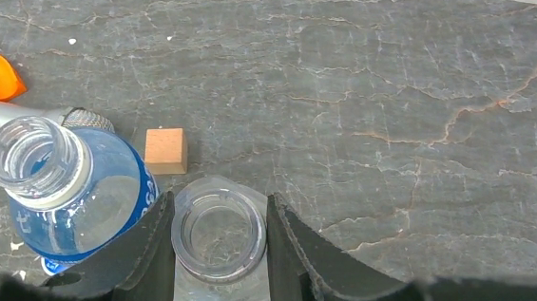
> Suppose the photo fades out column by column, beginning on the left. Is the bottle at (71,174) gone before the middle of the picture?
Yes
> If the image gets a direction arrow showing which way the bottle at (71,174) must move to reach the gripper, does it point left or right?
Right
